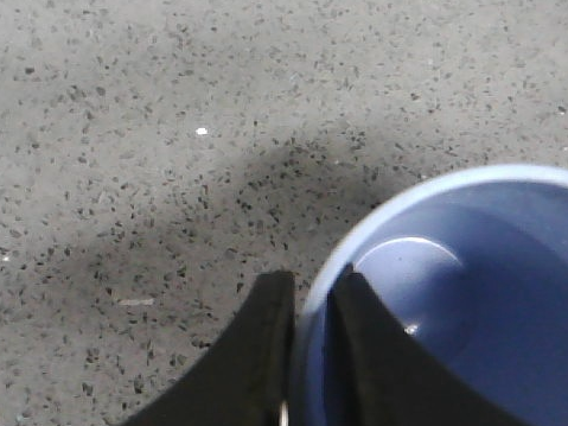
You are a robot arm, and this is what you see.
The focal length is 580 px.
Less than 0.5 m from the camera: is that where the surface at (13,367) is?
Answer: yes
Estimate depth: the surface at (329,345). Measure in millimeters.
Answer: 110 mm
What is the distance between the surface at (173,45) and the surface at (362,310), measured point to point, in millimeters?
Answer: 147 mm
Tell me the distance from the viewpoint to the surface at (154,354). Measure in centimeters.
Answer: 19.9 cm
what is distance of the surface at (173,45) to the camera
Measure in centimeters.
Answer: 21.2 cm
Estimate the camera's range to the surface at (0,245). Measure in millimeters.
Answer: 195 mm
